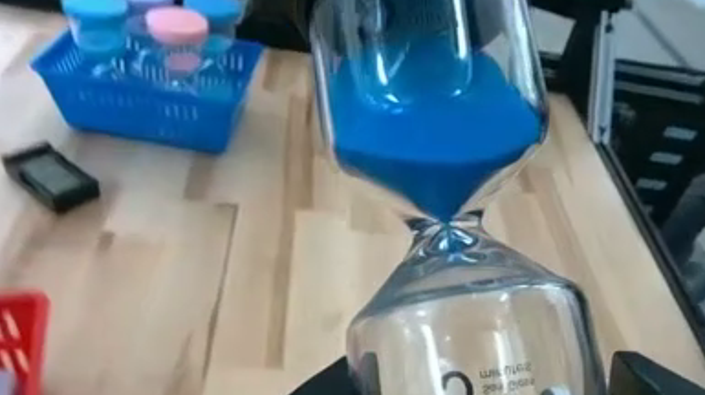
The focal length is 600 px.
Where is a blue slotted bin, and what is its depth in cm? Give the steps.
Pixel: (125, 106)
Edges: (49, 87), (242, 97)
Size in pixels = √((242 − 49)² + (97 − 87)²) = 193 px
Actual size ≈ 14.4 cm
Distance from the camera = focal length × actual size ÷ size in pixels = 600 × 14.4 ÷ 193 = 44.8 cm
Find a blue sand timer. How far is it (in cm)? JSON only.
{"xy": [471, 342], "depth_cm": 8.1}
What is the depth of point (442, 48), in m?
0.092
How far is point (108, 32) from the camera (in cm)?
44.1
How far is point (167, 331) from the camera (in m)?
0.367
